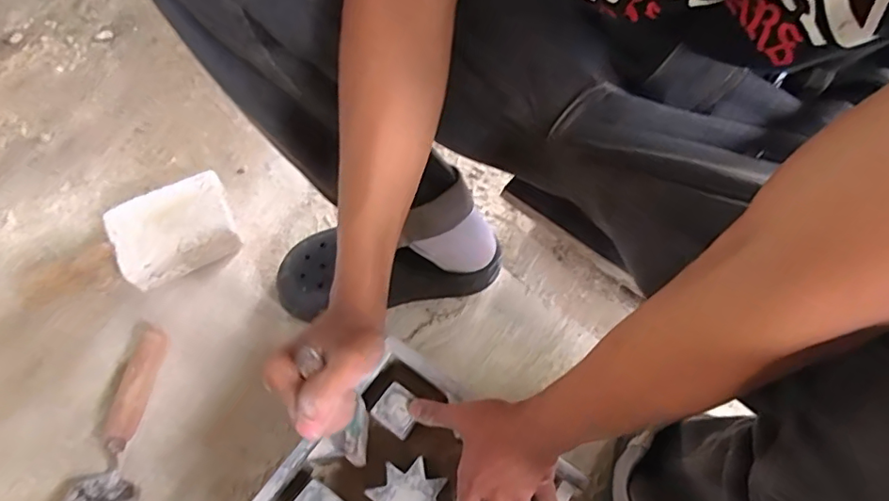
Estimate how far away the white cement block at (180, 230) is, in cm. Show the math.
Edge pixels: (114, 257), (232, 211)
True size ~ 16.1 cm
Size in pixels = sqrt((232 - 114)**2 + (257 - 211)**2) = 127 px
Focal length ~ 540 px
Distance = focal length * true size / size in pixels = 540 * 16.1 / 127 = 68.5 cm
